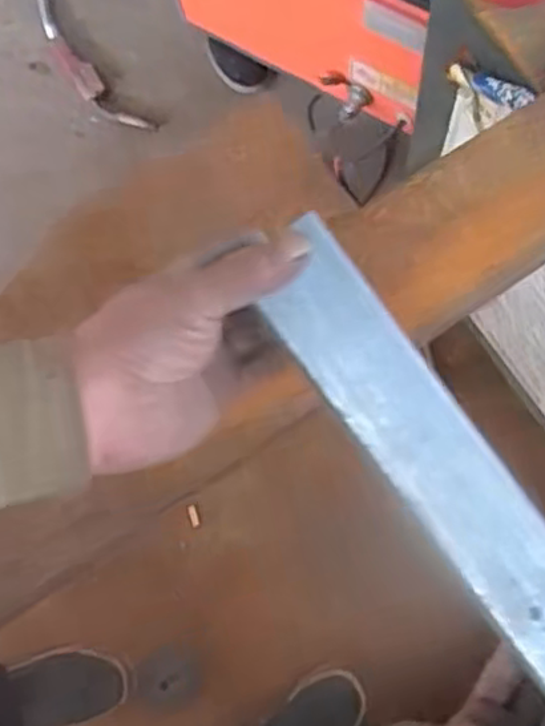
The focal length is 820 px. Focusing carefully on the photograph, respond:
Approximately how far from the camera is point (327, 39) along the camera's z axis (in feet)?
3.73

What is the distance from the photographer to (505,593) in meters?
0.40

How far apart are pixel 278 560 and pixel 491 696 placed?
0.88 m

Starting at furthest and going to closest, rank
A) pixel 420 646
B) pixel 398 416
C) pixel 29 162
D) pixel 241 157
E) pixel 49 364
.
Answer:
1. pixel 29 162
2. pixel 420 646
3. pixel 241 157
4. pixel 398 416
5. pixel 49 364

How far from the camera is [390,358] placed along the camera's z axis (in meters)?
0.41

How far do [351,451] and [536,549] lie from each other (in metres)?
0.91

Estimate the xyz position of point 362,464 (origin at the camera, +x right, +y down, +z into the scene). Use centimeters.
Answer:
(14.6, 16.3, 131.3)

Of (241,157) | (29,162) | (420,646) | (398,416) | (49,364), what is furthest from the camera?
(29,162)

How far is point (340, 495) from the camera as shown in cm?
132.4

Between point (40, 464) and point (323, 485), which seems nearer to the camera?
point (40, 464)

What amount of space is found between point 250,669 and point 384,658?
0.678 ft

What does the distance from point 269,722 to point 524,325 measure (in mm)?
684

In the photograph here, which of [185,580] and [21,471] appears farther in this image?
[185,580]

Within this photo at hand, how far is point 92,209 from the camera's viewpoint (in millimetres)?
571

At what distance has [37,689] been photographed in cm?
126.6

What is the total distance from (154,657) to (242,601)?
153 mm

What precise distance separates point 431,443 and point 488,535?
0.05 m

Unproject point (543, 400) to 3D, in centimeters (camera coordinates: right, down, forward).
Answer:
(37.6, 5.3, 110.8)

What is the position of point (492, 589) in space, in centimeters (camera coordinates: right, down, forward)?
(10.9, 11.2, 39.9)

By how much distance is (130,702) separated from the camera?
1.27m

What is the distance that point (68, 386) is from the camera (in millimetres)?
365

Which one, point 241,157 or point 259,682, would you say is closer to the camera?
point 241,157

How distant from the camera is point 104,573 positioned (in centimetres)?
131.4
